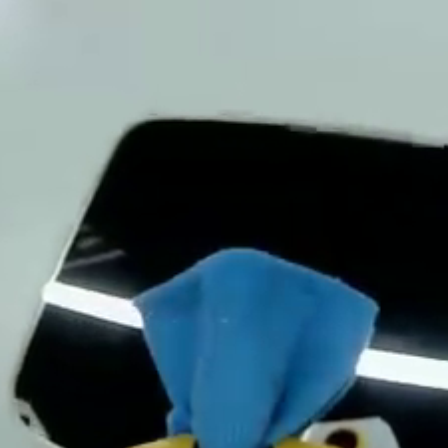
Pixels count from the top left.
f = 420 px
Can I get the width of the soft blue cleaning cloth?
2.3 inches

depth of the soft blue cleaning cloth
4.2 inches

